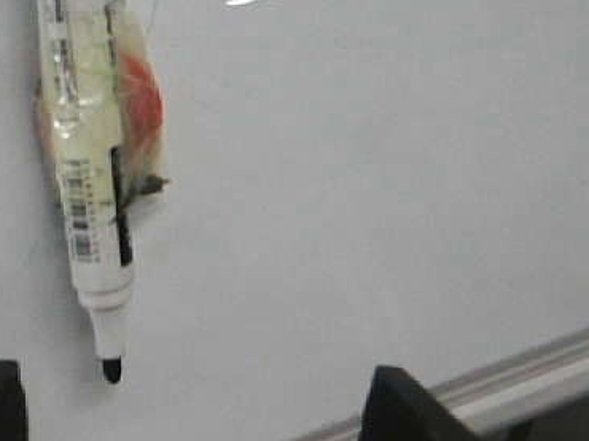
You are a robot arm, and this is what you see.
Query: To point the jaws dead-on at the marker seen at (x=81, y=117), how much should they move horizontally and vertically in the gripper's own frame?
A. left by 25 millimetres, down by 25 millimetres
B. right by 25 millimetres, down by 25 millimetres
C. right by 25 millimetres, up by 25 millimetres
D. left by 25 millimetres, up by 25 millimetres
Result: D.
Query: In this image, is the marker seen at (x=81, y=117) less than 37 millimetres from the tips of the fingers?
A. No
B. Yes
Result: A.
